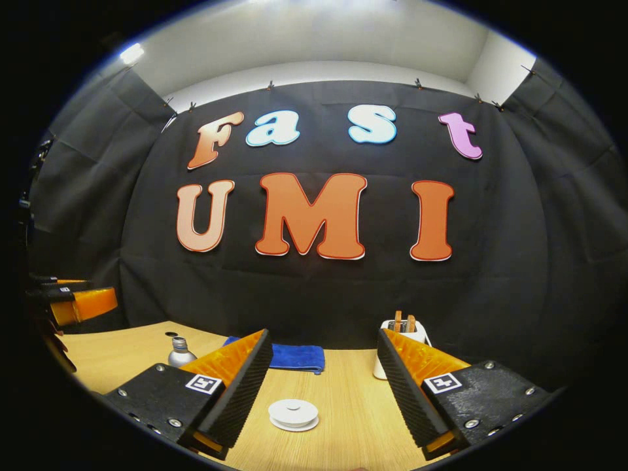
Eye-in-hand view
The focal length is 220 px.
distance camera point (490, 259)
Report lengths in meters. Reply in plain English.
The depth of point (490, 259) is 0.56m.
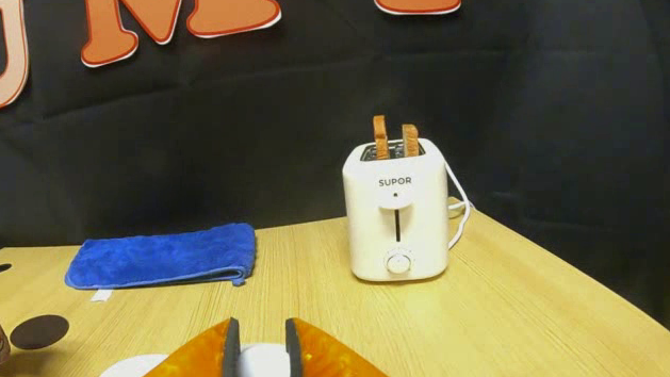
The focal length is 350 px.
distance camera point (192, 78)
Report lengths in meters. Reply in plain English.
The depth of point (192, 78) is 0.50m.
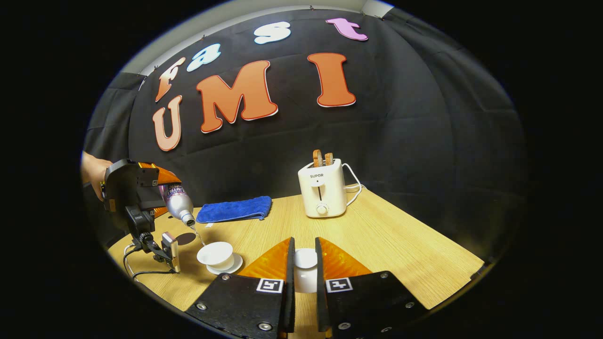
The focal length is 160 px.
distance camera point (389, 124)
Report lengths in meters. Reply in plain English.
The depth of point (389, 124) is 0.53m.
